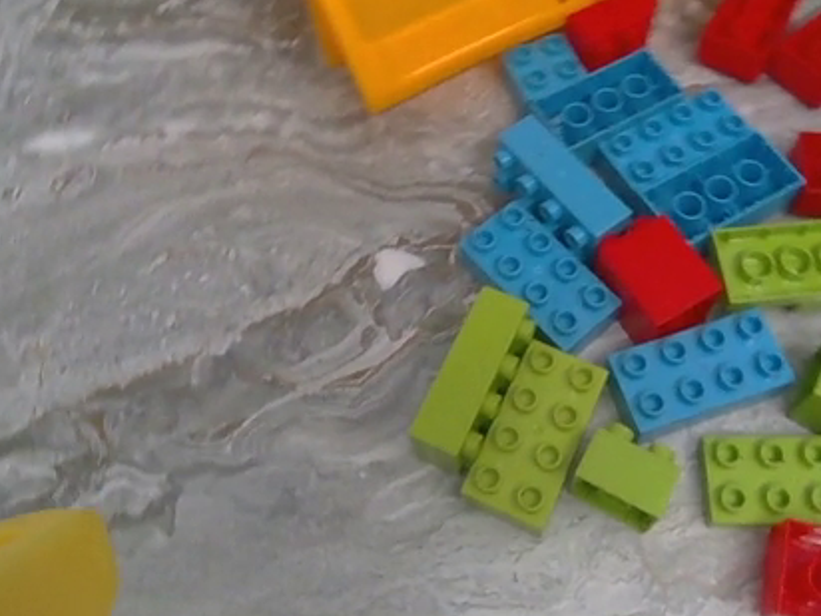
For alignment with the green brick seen at (764, 479), the direction of travel is right.
To line the gripper up with the lime brick seen at (463, 399), it needs to move 0.5 inches left.
